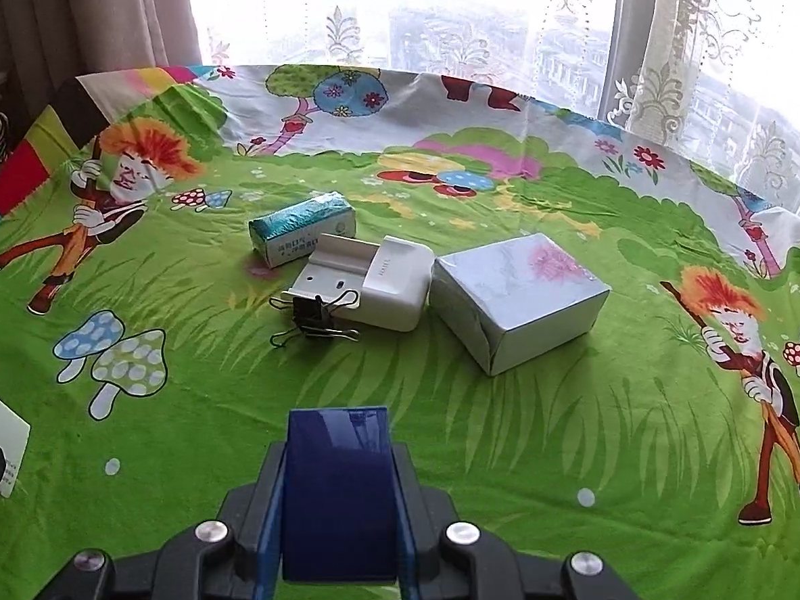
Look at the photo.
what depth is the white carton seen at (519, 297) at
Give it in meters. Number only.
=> 0.201
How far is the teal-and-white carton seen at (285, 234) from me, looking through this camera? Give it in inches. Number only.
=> 10.5
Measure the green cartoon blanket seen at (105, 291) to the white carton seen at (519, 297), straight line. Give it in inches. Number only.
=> 11.0
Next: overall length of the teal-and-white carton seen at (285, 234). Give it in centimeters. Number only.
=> 7.3
